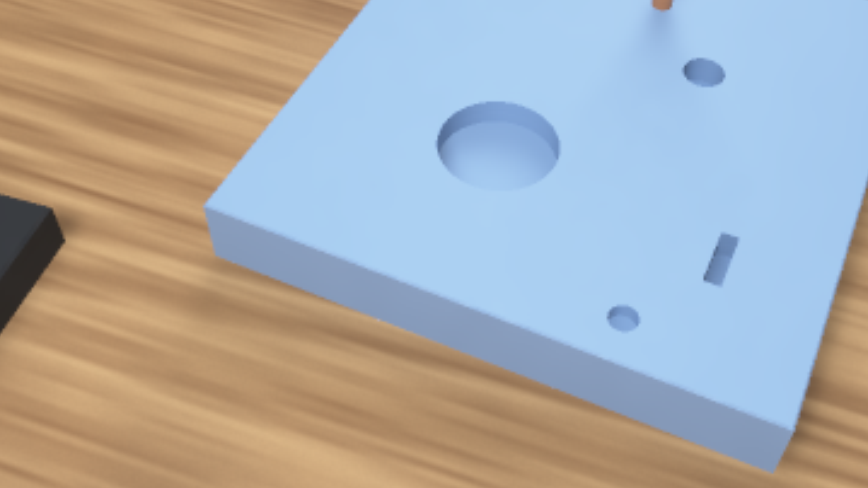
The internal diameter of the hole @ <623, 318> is 0.7 centimeters.
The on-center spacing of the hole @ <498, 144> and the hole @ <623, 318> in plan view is 5.5 centimeters.
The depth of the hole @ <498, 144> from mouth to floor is 0.7 centimeters.
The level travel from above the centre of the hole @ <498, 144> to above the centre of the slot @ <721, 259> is 5.9 centimeters.
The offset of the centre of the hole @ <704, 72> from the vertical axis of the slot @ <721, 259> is 6.0 centimeters.
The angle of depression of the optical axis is 52 degrees.
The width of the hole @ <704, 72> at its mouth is 1.1 centimeters.
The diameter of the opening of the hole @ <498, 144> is 2.9 centimeters.
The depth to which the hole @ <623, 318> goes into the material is 0.4 centimeters.
